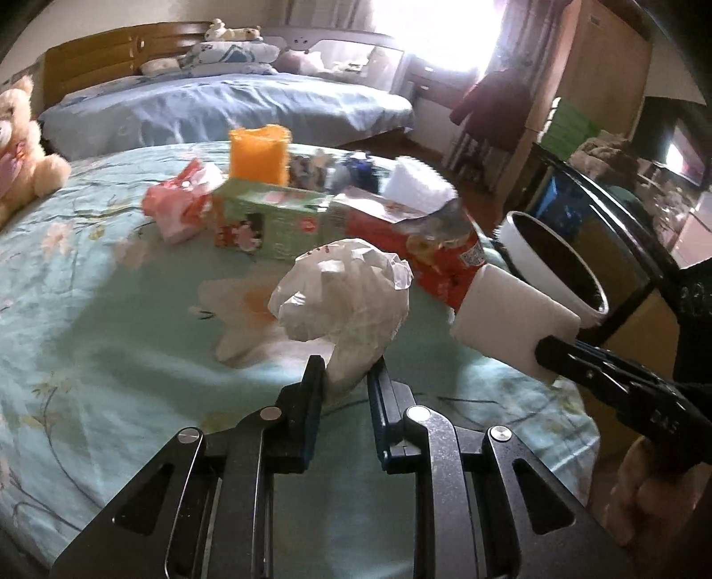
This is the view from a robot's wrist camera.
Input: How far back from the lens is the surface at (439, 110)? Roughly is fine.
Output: About 201 cm.
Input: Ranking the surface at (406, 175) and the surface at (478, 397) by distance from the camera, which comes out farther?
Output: The surface at (406, 175).
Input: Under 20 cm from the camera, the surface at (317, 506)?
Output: Yes.
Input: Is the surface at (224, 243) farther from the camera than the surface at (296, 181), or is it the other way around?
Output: The surface at (296, 181).
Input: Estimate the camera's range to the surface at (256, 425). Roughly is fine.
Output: About 7 cm.
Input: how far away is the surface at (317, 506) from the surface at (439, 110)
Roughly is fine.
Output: About 276 cm.
